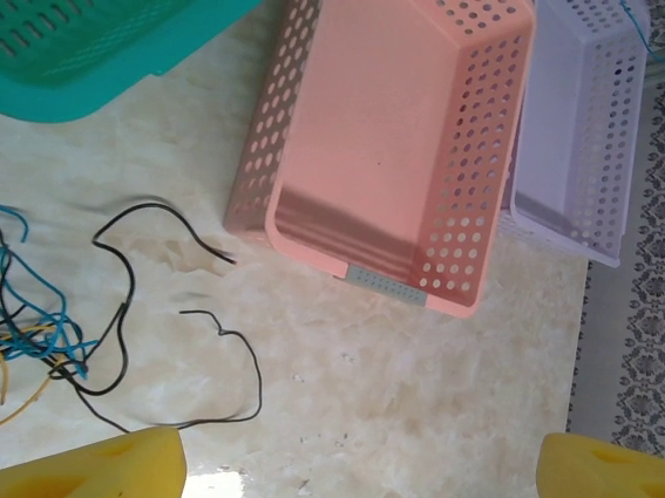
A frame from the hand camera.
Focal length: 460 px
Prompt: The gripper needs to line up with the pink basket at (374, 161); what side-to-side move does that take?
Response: 0.011 m to the right, more or less.

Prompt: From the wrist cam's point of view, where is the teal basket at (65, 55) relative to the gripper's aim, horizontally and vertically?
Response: 0.165 m to the left and 0.075 m up to line up with the teal basket at (65, 55).

